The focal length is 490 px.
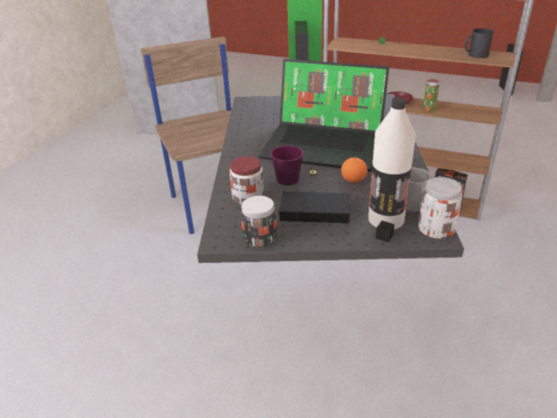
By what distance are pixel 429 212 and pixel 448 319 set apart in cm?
109.4

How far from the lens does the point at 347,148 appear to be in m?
1.483

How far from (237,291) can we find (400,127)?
4.513ft

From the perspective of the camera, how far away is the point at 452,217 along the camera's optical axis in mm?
1092

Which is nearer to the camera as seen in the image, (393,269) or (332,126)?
(332,126)

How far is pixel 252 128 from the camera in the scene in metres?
1.648

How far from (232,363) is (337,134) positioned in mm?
964

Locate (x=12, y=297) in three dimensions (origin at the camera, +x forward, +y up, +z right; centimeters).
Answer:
(224.7, -39.2, -117.8)

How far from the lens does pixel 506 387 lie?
1744mm

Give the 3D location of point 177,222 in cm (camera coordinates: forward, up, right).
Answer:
(266.3, -7.2, -54.2)

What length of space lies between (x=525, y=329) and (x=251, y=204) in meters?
1.453

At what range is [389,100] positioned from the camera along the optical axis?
1.807m

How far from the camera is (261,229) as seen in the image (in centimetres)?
110.0

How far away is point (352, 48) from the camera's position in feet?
7.726

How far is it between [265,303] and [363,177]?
1005 mm

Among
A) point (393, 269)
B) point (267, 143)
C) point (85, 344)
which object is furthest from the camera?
point (393, 269)

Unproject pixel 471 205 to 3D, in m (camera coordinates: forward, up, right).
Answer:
(2.674, 0.022, 1.070)

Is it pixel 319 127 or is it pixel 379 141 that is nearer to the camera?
pixel 379 141

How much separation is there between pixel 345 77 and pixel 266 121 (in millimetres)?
312

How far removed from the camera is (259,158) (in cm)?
147.4

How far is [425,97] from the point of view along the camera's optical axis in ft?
7.737

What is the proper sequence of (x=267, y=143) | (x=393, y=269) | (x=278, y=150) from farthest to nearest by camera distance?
(x=393, y=269), (x=267, y=143), (x=278, y=150)
